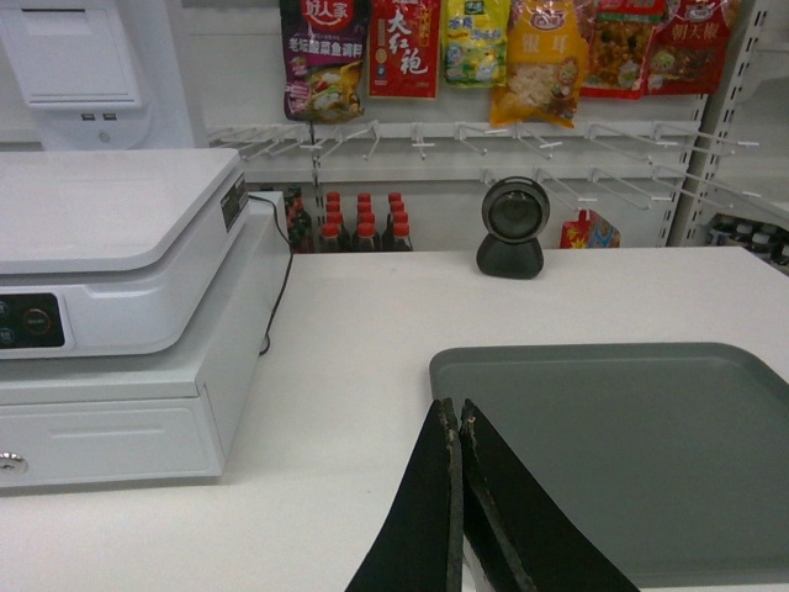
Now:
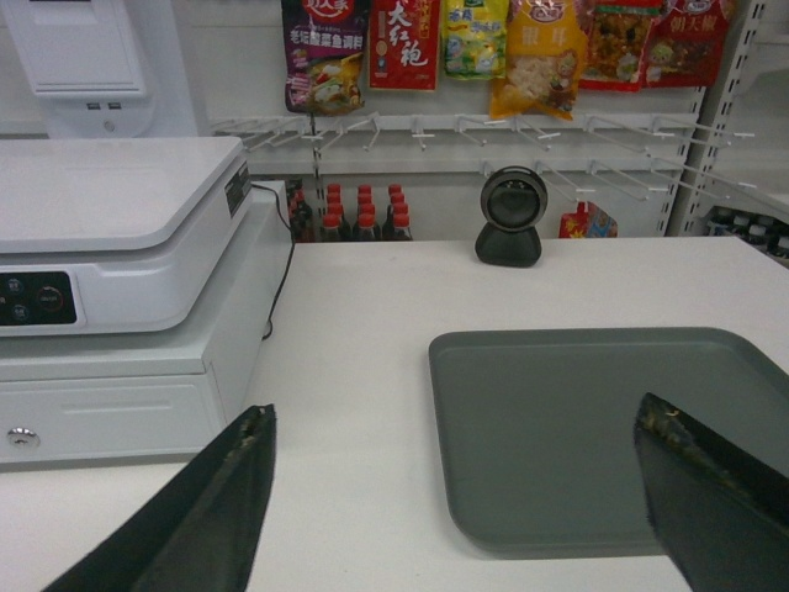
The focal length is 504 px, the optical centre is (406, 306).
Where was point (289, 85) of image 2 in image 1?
[288, 93]
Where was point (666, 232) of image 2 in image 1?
[668, 240]
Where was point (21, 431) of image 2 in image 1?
[8, 455]
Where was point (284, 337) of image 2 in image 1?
[281, 352]
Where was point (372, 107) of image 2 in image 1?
[372, 115]
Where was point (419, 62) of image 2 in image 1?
[419, 70]
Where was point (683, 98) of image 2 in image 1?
[685, 105]
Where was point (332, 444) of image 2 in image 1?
[330, 467]
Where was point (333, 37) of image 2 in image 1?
[332, 45]
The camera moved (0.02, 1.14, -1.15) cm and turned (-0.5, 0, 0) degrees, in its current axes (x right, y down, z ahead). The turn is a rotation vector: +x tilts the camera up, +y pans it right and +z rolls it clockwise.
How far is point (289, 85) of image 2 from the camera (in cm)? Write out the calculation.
In image 1: (288, 93)
Lens distortion: small
Without the rotation = (288, 93) rotated by (0.5, 0, 0) degrees = (288, 88)
Disparity in y = 88 - 85 = 3 px, too small to triangulate
Depth ≈ 102.1 cm
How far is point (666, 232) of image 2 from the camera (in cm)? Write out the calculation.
In image 1: (668, 240)
Lens distortion: small
Without the rotation = (668, 240) rotated by (0.5, 0, 0) degrees = (668, 236)
Disparity in y = 236 - 232 = 4 px, too small to triangulate
Depth ≈ 131.2 cm
